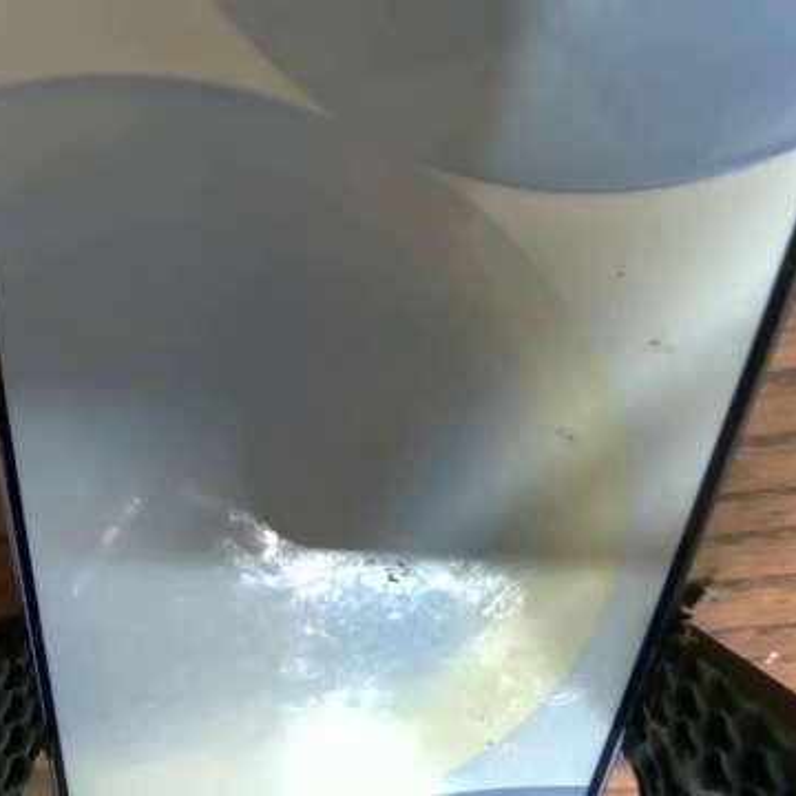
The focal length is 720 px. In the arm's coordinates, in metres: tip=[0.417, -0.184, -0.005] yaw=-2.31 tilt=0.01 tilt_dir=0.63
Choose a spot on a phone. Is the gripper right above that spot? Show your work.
Phone: at (388, 239)
Going straight down, the gripper lands at: (302, 653)
Offset right in the image ≈ 0.007 m
Offset up in the image ≈ 0.056 m
Image right, in the arm's axes = (cos(yaw), sin(yaw)) = (cos(-2.31), sin(-2.31)) = (-0.674, -0.739)
Image up, in the arm's axes = (-sin(yaw), cos(yaw)) = (0.739, -0.674)
Move = offset right × image right + offset up × image up = 0.007 × (-0.674, -0.739) + 0.056 × (0.739, -0.674) = (0.037, -0.043) m
Target = tip + move = (0.417, -0.184) + (0.037, -0.043) = (0.454, -0.227) m
Length of the move = √(0.037² + (-0.043)²) = 0.057 m
Lined up (within 0.02 m)? 0.057 ≥ 0.02, so no
